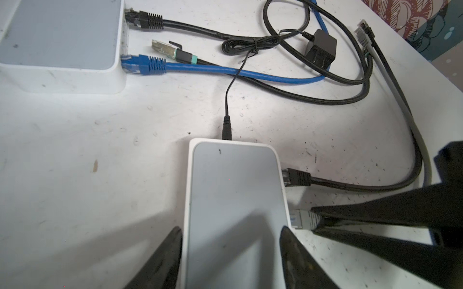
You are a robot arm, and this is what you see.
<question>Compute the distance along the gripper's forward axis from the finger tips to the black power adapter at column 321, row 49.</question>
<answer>19.0 centimeters</answer>
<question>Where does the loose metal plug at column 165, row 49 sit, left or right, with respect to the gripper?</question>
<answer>left</answer>
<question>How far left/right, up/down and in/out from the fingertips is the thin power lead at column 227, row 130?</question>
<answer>0.1 centimeters to the left, 3.3 centimeters up and 6.6 centimeters forward</answer>
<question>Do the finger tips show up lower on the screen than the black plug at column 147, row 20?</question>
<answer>yes</answer>
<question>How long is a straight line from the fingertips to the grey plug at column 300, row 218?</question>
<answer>6.0 centimeters</answer>
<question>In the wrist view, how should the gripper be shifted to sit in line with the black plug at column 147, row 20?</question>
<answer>8.1 centimeters to the left and 11.6 centimeters up</answer>
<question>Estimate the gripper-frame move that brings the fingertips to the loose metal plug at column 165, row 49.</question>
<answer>6.0 centimeters to the left, 9.2 centimeters up and 11.6 centimeters forward</answer>
